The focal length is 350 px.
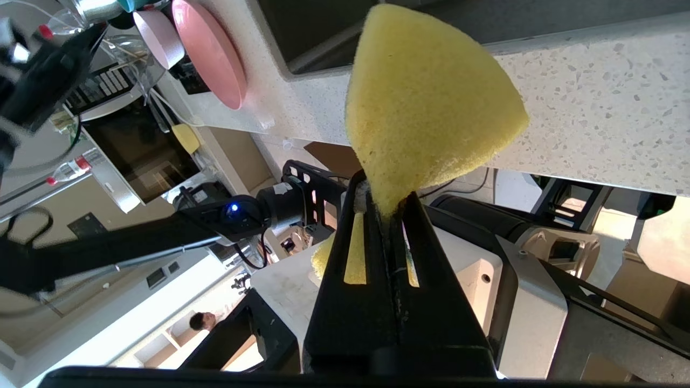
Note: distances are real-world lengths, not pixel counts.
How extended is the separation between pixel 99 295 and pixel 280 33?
3.816 meters

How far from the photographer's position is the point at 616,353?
32.6 cm

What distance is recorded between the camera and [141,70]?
44.18 inches

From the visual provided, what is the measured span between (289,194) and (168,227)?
22.7 centimetres

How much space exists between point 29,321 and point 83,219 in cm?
99.1

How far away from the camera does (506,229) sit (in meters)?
0.510

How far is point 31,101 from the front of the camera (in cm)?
53.6

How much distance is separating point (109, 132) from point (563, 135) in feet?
4.922

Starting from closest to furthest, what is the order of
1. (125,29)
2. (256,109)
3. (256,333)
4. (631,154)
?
1. (631,154)
2. (256,333)
3. (256,109)
4. (125,29)

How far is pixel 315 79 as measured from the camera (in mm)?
457

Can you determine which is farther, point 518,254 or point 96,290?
point 96,290

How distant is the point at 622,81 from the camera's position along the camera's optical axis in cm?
20.1

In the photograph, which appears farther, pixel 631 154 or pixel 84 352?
pixel 84 352

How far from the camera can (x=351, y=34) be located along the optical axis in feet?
1.827

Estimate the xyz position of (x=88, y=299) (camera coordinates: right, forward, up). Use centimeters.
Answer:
(-243.6, 323.6, -99.4)

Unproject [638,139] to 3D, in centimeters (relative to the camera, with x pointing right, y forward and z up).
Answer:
(18.1, 21.2, 3.4)

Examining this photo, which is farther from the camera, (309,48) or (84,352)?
(84,352)

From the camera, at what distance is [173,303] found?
3.311 metres

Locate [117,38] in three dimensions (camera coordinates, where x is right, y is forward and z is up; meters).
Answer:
(-0.676, 1.012, 0.460)

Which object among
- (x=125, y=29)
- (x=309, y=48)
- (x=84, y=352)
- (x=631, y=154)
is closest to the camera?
(x=631, y=154)

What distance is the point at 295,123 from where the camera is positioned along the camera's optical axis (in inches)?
22.85

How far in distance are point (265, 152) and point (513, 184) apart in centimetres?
316.7

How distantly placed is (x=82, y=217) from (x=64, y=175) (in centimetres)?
213.6
